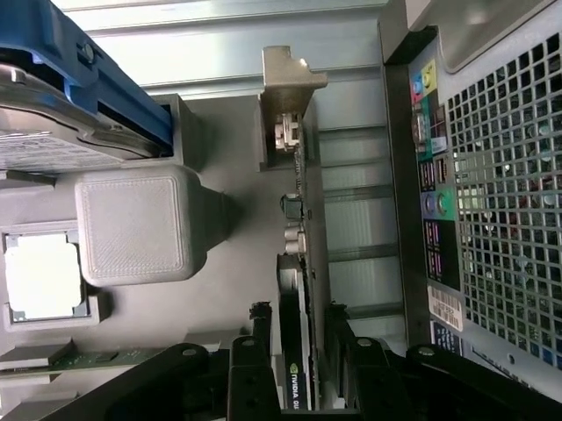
### I need to know which is nearer the camera, pixel 124,310 or the gpu near 298,290. Tell me briefly.
That's the gpu near 298,290.

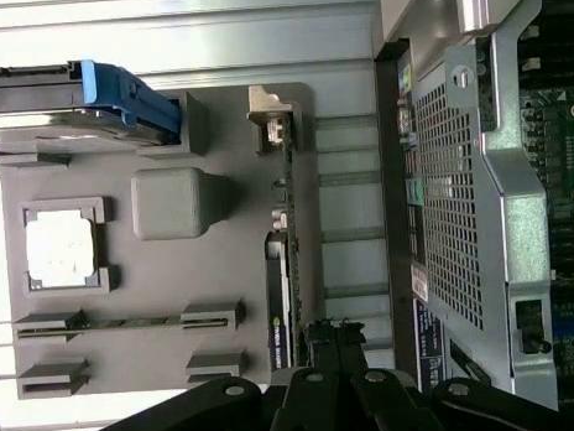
### I need to know which is nearer the camera, the gpu near 287,242 or the small square silver processor chip near 59,247. Tell me briefly.
That's the gpu.

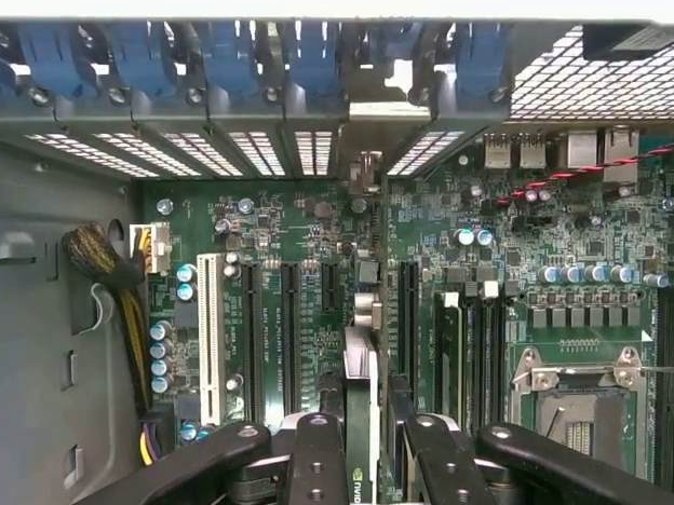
### I need to know which is nearer the camera, pixel 133,264 or the processor socket near 575,394. Tell me briefly.
That's pixel 133,264.

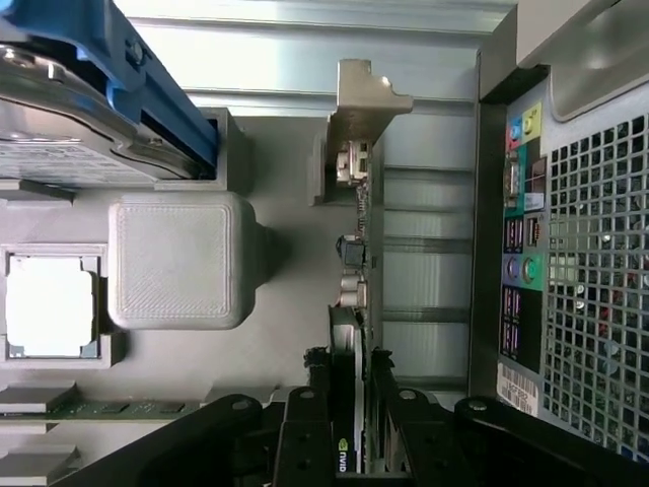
### I need to know which is nearer the camera, pixel 272,390 or the gpu near 354,293. Tell me briefly.
That's the gpu near 354,293.

